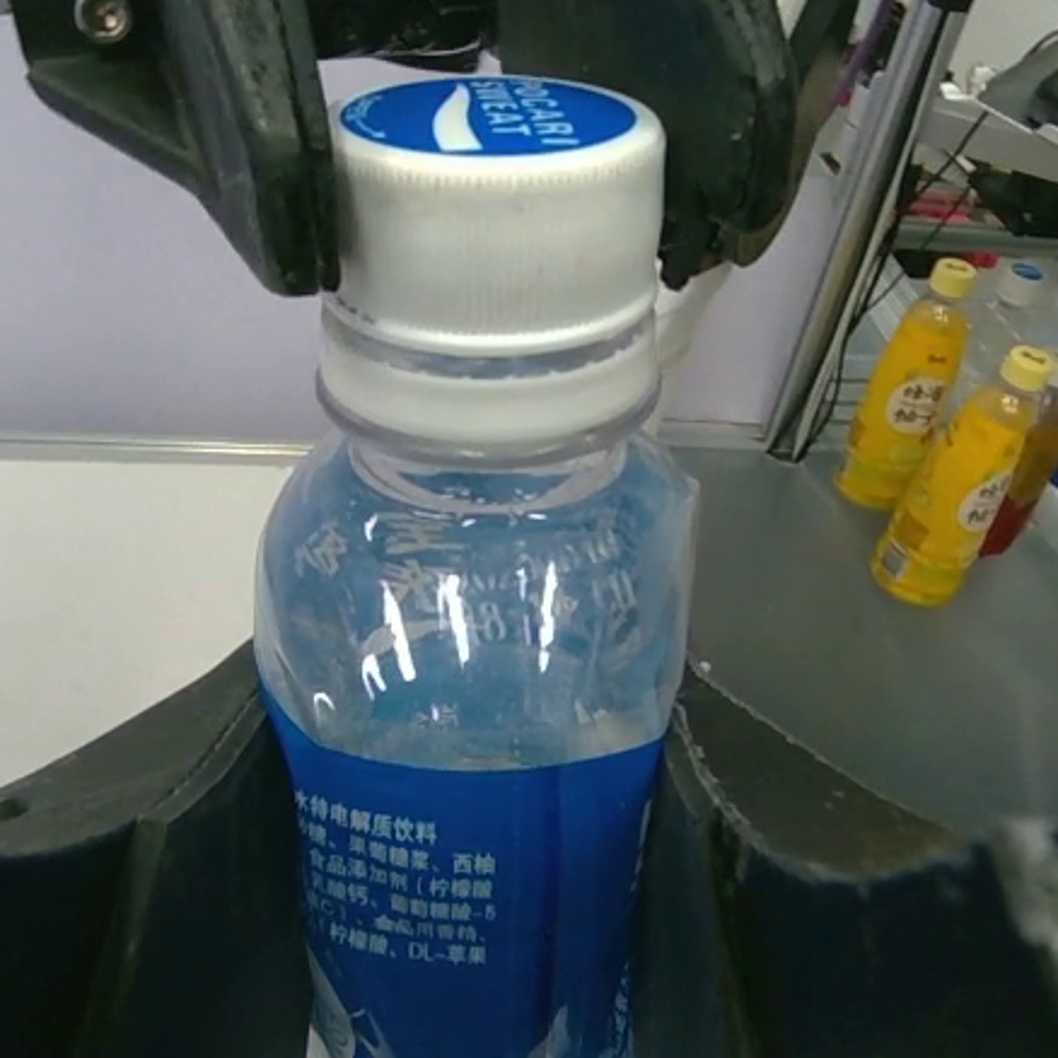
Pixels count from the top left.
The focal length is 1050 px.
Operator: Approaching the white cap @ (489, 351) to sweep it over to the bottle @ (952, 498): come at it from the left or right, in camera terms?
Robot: left
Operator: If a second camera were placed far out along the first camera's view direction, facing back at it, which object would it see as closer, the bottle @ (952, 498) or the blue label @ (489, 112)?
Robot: the bottle
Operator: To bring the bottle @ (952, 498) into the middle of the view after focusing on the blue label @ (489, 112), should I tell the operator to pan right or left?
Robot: right
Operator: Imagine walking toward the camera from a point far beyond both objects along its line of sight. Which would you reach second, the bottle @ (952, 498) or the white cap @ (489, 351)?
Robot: the white cap
